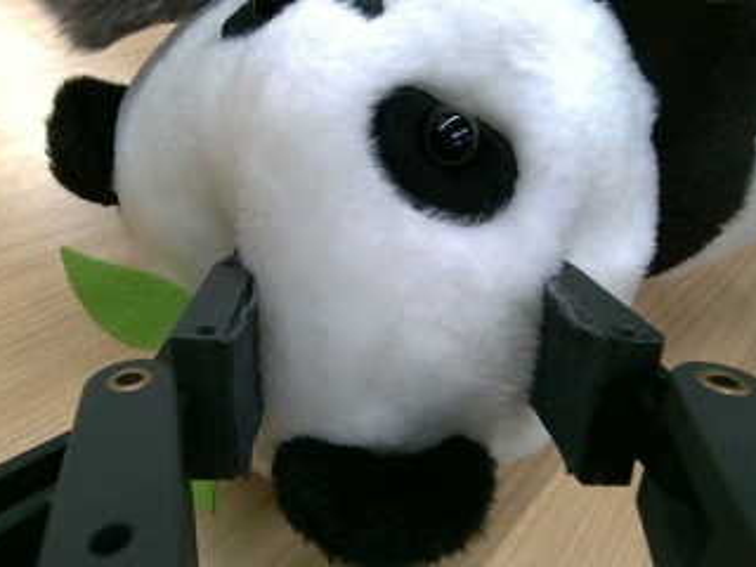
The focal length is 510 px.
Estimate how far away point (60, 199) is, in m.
0.18
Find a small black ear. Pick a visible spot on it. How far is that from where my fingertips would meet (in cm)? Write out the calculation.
Where the fingertips would meet: pixel (384, 312), depth: about 11.2 cm
Small black ear: pixel (81, 119), depth: about 12.7 cm
Forward = object depth - fingertip depth = 12.7 - 11.2 = 1.5 cm
Right of the fingertips: about -7.4 cm
Down from the fingertips: about -4.7 cm
Distance = sqrt(forward^2 + right^2 + down^2) = sqrt(1.5^2 + (-7.4)^2 + (-4.7)^2) = 8.9 cm
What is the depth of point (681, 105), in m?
0.10
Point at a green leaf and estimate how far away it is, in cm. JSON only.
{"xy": [133, 301], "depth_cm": 13.2}
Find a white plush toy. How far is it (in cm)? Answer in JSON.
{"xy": [424, 147], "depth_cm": 8.7}
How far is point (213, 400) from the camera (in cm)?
7.2
